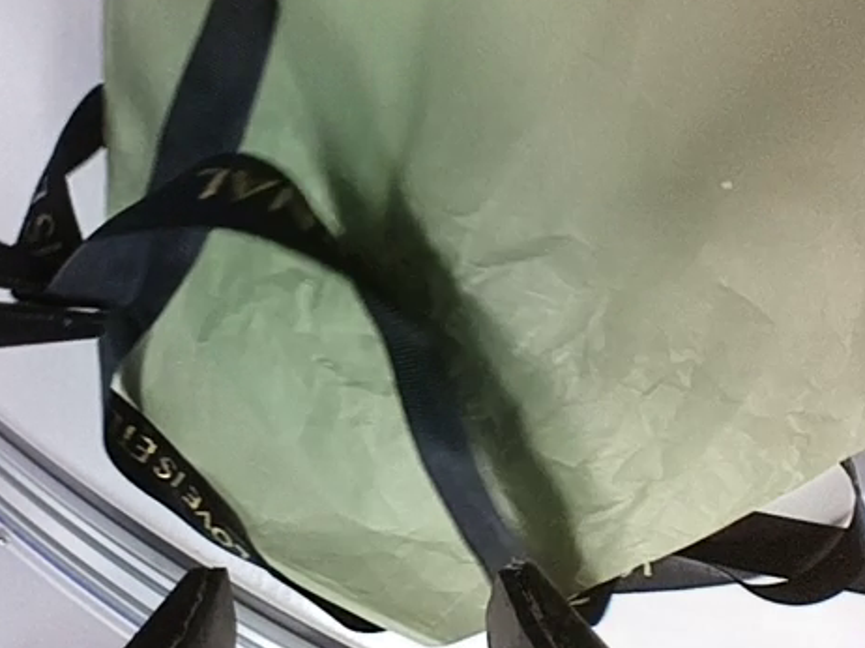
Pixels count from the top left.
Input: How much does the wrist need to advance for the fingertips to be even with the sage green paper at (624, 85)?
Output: 4.7 centimeters
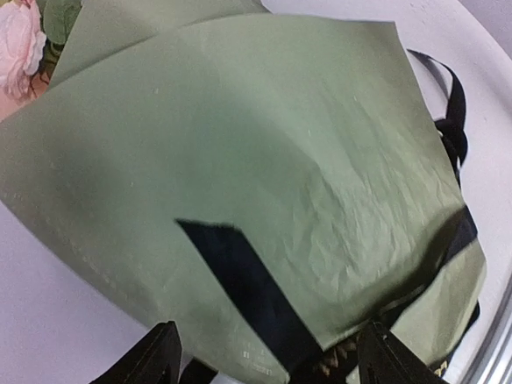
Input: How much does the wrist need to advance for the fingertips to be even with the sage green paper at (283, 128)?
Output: 8.4 centimeters
